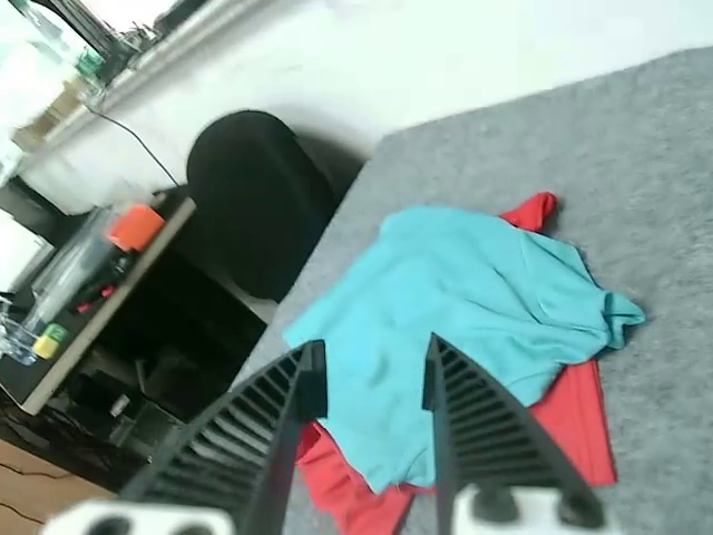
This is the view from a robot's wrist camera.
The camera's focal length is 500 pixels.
The point at [633, 135] sits 45.8 cm from the camera.
The camera sees the point at [71, 168] at a depth of 140.4 cm.
The point at [189, 70] is at a depth of 86.0 cm.
